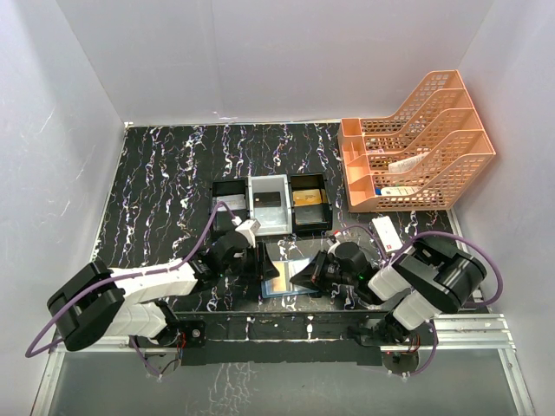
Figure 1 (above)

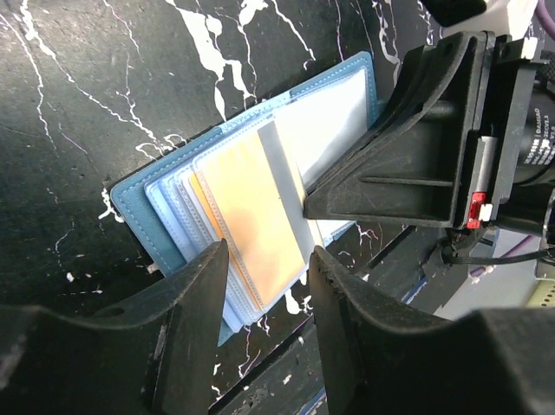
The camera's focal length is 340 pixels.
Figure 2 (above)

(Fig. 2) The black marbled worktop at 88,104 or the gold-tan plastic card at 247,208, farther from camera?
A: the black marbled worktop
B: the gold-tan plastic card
B
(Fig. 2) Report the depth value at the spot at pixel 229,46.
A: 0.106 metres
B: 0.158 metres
B
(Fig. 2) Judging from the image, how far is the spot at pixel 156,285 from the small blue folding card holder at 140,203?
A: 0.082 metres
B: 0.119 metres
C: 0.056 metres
C
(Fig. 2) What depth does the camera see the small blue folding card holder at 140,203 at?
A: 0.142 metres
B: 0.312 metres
A
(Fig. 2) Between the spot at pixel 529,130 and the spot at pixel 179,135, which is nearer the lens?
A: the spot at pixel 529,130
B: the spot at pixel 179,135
B
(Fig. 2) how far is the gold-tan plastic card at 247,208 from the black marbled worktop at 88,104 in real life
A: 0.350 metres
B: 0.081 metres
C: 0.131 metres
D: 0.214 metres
B
